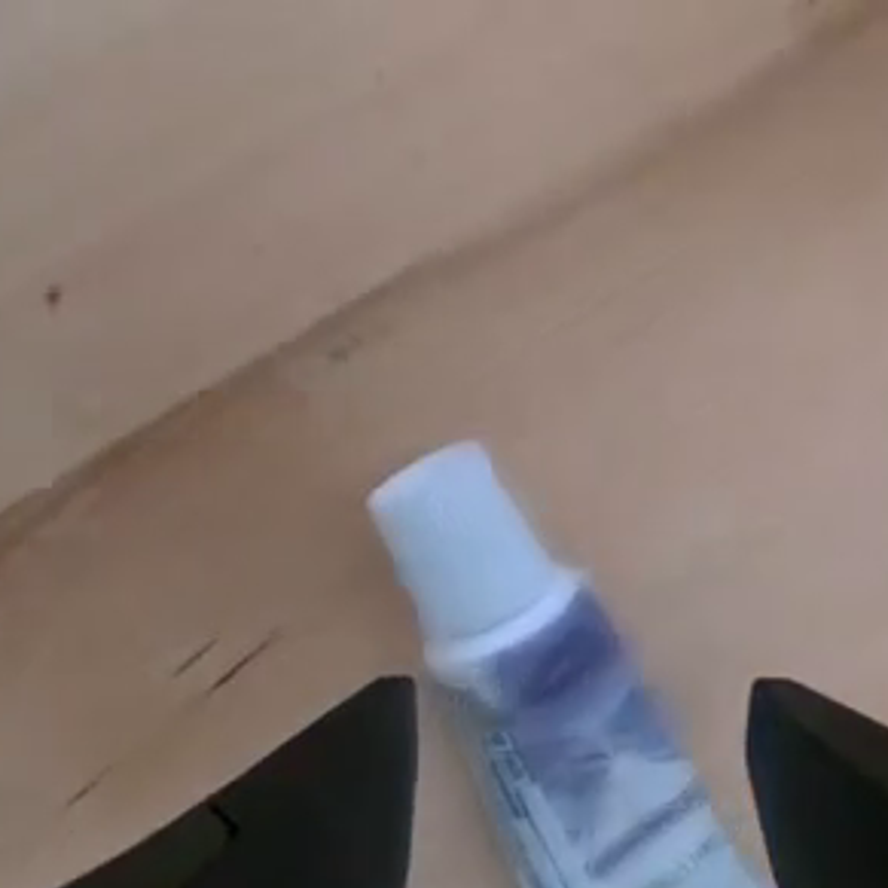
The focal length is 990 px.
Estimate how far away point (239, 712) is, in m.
0.127
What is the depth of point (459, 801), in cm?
13.6
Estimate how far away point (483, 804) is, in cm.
13.7
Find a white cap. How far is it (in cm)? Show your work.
Pixel: (480, 569)
Endpoints: (406, 470), (506, 620)
Span in pixels = √((506 - 406)² + (620 - 470)²) = 180 px
Actual span ≈ 2.2 cm
Distance from the camera = focal length × actual span / span in pixels = 990 × 2.2 / 180 = 12.1 cm
